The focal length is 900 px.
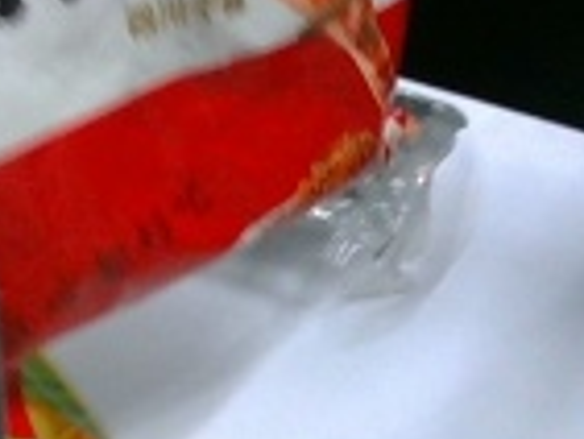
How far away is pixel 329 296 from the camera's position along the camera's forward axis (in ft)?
1.181

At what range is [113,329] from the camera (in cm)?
33.0

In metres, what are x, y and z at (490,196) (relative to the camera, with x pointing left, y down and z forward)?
(-0.097, -0.011, 0.437)

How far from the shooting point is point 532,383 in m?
0.329

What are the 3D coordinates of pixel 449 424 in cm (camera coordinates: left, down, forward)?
(-5.4, 7.1, 30.6)

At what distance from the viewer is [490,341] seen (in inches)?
13.61

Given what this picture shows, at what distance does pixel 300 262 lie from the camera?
1.233 ft

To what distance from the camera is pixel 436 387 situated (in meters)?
0.322

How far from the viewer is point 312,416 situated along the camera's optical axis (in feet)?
0.995

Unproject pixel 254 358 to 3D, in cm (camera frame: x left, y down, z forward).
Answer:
(1.3, 5.0, 32.4)

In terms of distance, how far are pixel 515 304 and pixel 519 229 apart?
59 millimetres

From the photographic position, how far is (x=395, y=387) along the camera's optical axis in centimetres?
31.9

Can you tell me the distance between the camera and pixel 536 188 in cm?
45.0
